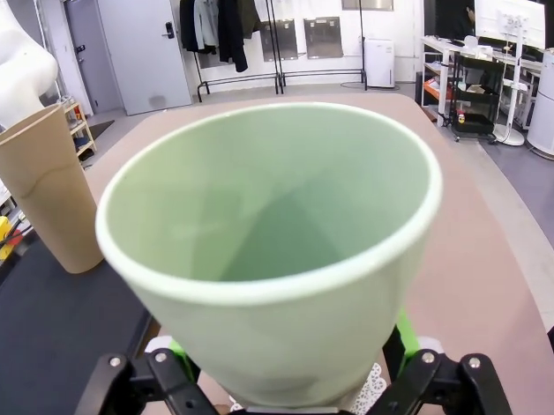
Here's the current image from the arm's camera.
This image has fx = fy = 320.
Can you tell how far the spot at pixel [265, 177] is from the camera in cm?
Roughly 11.9 cm.
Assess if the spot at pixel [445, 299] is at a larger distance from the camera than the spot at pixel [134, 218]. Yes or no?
Yes.
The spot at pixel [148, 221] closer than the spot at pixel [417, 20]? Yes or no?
Yes.
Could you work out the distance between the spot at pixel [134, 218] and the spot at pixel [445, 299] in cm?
I get 22.3 cm.
